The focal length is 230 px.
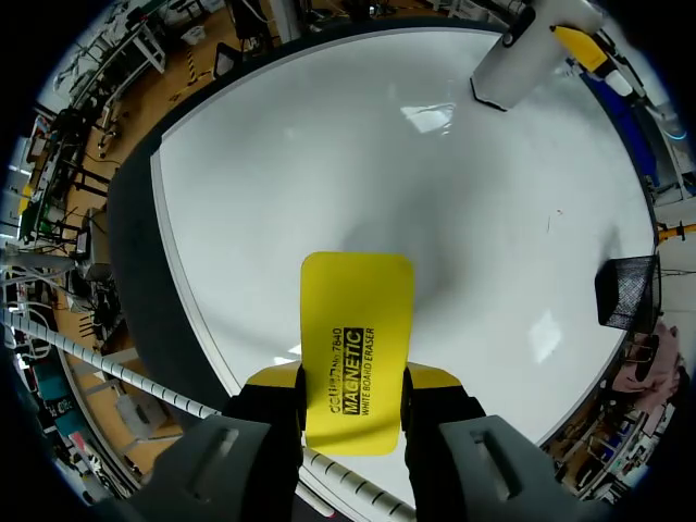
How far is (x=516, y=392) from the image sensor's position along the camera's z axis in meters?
0.159

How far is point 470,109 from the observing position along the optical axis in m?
0.174

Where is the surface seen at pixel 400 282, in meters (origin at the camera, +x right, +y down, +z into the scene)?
(0.019, 0.006, 0.090)

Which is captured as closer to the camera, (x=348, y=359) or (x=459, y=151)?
(x=348, y=359)

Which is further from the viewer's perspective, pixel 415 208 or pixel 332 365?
pixel 415 208

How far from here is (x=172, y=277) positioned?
168 millimetres

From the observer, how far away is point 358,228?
0.168 meters

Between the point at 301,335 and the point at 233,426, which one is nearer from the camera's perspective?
the point at 233,426

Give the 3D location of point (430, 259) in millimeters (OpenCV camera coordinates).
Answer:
(58, -5, 167)

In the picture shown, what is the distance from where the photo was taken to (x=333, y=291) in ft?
0.291

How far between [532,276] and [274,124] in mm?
277

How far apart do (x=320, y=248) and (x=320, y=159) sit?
0.074 meters

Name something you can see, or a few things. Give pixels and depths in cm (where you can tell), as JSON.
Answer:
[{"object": "eraser", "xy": [353, 348], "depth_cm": 9.4}, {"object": "basket", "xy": [625, 291]}]

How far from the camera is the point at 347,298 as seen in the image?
89 mm

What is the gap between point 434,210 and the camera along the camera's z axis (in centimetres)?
16.9

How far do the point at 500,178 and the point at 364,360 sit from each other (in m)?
0.195

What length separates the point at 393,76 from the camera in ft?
0.578

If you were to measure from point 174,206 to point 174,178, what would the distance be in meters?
0.033
